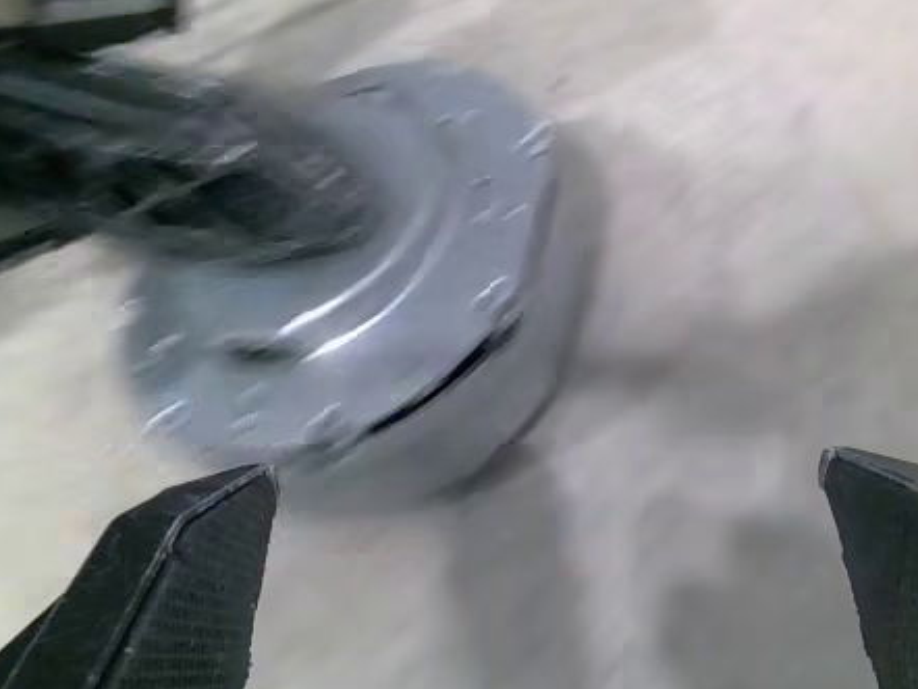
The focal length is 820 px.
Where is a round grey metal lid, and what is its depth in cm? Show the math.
Pixel: (271, 364)
Edge pixels: (187, 441), (517, 102)
Size in pixels = √((517 − 187)² + (441 − 102)²) = 473 px
Physical size ≈ 10.0 cm
Distance = focal length × physical size / size in pixels = 820 × 10.0 / 473 = 17.3 cm
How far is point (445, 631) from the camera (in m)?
0.18
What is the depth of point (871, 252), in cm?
19.0
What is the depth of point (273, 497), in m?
0.10
